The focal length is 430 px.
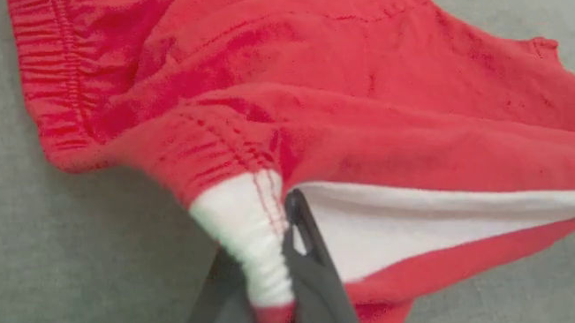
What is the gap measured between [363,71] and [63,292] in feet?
0.545

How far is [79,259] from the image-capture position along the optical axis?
12.5 cm

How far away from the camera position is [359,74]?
0.215m

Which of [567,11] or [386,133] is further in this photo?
[567,11]

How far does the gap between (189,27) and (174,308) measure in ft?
0.356

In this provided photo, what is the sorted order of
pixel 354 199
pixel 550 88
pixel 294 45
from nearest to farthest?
pixel 354 199 → pixel 294 45 → pixel 550 88

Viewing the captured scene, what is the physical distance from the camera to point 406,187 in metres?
0.159

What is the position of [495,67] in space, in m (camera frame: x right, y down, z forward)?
(0.124, -0.057, 0.267)

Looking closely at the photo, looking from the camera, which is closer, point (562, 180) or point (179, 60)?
point (179, 60)

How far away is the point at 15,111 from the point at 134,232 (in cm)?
5.6

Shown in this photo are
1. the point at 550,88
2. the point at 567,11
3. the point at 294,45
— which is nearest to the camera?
the point at 294,45

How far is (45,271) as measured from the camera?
0.119 m

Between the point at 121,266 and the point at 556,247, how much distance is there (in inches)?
8.66

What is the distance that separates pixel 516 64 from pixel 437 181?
0.144 meters

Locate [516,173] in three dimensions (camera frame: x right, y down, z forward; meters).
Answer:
(0.093, 0.005, 0.181)

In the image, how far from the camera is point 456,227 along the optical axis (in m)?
0.166

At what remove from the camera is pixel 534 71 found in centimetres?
26.5

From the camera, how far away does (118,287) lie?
12.6cm

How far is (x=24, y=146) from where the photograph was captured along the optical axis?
0.431ft

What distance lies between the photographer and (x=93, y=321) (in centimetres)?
11.9

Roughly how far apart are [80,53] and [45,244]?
0.240 feet

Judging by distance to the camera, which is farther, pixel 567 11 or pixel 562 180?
pixel 567 11

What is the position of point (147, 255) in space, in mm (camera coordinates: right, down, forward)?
(-45, 30, 134)
